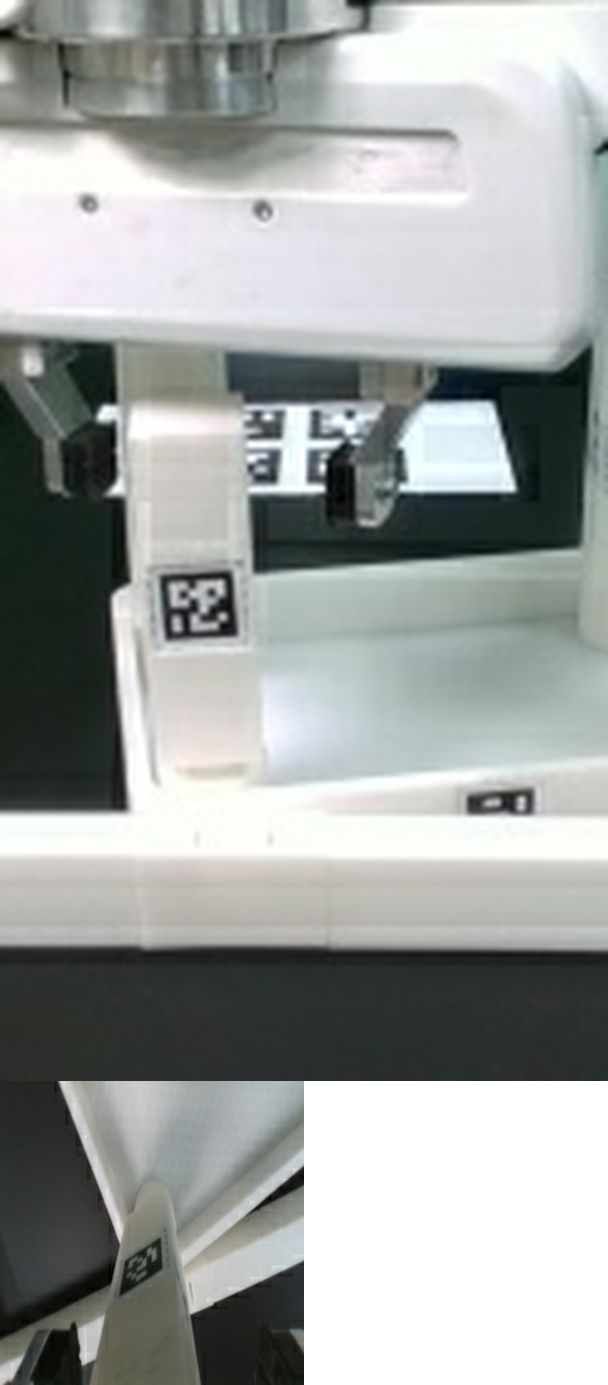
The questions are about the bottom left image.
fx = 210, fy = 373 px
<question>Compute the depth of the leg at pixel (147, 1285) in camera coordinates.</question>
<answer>89 millimetres</answer>
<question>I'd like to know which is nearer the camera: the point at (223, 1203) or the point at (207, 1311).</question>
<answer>the point at (223, 1203)</answer>
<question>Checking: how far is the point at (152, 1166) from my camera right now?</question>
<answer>179 millimetres</answer>
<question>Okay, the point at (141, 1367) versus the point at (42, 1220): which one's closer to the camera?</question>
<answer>the point at (141, 1367)</answer>
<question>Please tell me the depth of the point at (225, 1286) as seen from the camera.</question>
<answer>170 millimetres</answer>
